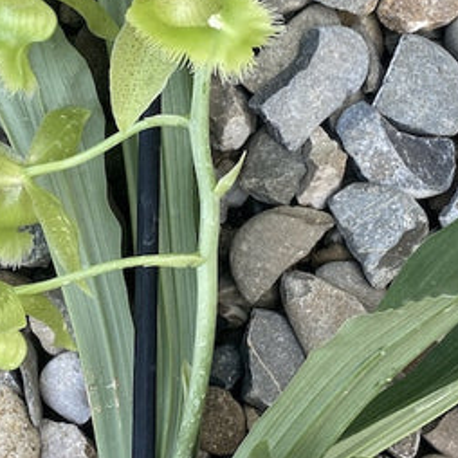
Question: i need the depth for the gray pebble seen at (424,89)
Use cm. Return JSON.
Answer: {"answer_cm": 52.2}

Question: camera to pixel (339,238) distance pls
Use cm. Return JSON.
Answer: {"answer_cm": 52.4}

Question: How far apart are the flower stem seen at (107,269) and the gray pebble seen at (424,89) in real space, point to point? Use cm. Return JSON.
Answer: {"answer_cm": 14.8}

